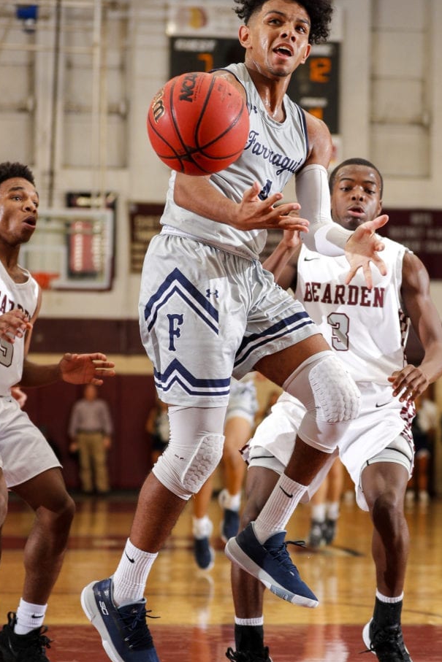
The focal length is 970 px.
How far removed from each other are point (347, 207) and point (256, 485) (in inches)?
56.4

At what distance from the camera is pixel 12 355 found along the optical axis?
4145mm

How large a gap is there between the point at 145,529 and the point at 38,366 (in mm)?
1251

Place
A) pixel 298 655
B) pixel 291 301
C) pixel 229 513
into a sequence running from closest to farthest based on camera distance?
pixel 291 301 → pixel 298 655 → pixel 229 513

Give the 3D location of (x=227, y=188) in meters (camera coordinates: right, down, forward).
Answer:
(0.02, -0.51, 3.45)

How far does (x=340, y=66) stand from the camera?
1528 cm

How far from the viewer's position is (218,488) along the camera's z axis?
1601 centimetres

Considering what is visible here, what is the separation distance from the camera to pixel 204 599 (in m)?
5.90

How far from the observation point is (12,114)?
15198 millimetres

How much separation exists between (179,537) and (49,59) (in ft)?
28.2

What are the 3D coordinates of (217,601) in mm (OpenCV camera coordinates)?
(-22, 1640, 5856)

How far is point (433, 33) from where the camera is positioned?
51.2ft

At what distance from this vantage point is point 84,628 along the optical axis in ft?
16.3

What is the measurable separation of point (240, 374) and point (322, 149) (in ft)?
3.13

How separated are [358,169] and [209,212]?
1695 millimetres

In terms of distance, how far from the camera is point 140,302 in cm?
347

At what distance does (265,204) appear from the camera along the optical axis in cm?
296

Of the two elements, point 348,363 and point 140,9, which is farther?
point 140,9

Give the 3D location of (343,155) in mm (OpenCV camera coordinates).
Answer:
(1935, -2792, 15338)

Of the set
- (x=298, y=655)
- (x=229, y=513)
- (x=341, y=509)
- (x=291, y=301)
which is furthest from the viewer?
(x=341, y=509)

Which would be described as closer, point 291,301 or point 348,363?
point 291,301

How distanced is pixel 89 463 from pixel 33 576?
37.4 ft

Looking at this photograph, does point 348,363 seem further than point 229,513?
No
